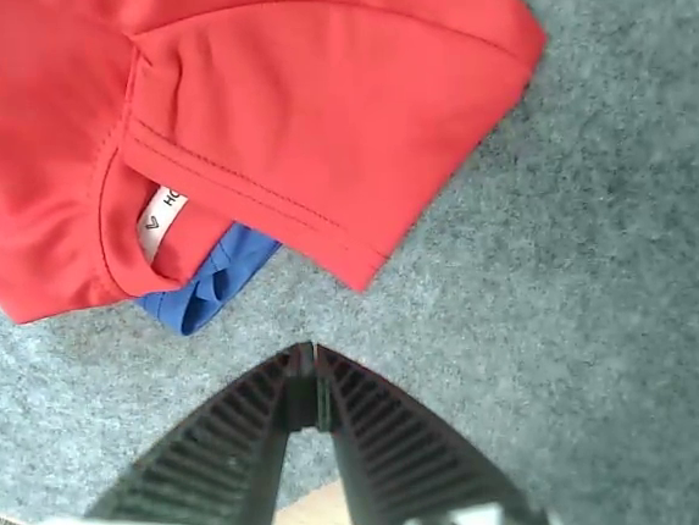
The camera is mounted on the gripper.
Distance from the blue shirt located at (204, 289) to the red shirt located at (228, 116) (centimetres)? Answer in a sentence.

The blue shirt located at (204, 289) lies at a distance from the red shirt located at (228, 116) of about 7.2 centimetres.

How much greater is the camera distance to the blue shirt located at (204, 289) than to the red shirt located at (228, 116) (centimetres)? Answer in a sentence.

Along the optical axis, the blue shirt located at (204, 289) is offset behind the red shirt located at (228, 116) by 4.0 centimetres.

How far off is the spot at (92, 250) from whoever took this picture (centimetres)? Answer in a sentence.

From where the picture was taken, the spot at (92, 250) is about 18.4 centimetres away.

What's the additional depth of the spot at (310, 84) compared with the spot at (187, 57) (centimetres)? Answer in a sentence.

Compared with the spot at (187, 57), the spot at (310, 84) is farther from the lens by 2.5 centimetres.

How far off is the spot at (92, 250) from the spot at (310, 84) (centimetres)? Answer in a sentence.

The distance from the spot at (310, 84) to the spot at (92, 250) is 9.1 centimetres.

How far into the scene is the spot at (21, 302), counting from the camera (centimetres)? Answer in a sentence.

Looking through the camera, the spot at (21, 302) is about 19.3 centimetres away.

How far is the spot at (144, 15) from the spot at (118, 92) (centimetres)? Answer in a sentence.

The spot at (118, 92) lies at a distance from the spot at (144, 15) of about 2.6 centimetres.

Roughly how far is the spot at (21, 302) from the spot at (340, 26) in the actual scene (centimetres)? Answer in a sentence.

In the real scene, the spot at (21, 302) and the spot at (340, 26) are separated by 14.4 centimetres, point to point.

